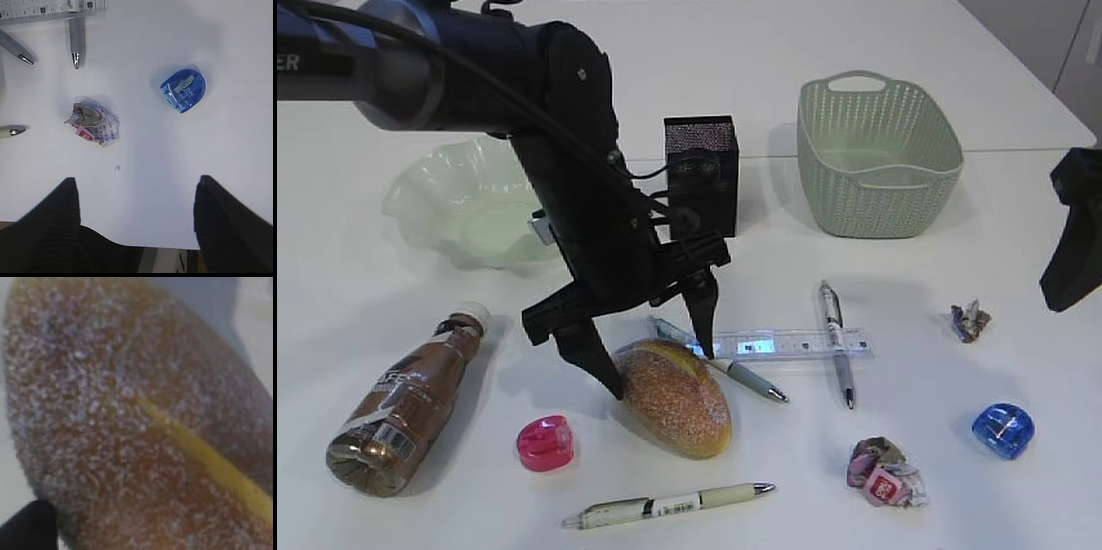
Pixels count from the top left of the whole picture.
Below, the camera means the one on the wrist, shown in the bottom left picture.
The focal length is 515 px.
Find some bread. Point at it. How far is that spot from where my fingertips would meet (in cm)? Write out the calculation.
Where the fingertips would meet: pixel (200, 535), depth ≈ 12.0 cm
Bread: pixel (153, 470), depth ≈ 10.3 cm
Ahead = object depth − fingertip depth = 10.3 − 12.0 = -1.7 cm
Right of the fingertips ≈ -1.0 cm
Down from the fingertips ≈ -1.8 cm
Distance = √(ahead² + right² + down²) = √((-1.7)² + (-1.0)² + (-1.8)²) = 2.7 cm
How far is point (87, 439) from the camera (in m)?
0.10
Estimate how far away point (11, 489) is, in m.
0.17
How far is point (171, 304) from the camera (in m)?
0.11
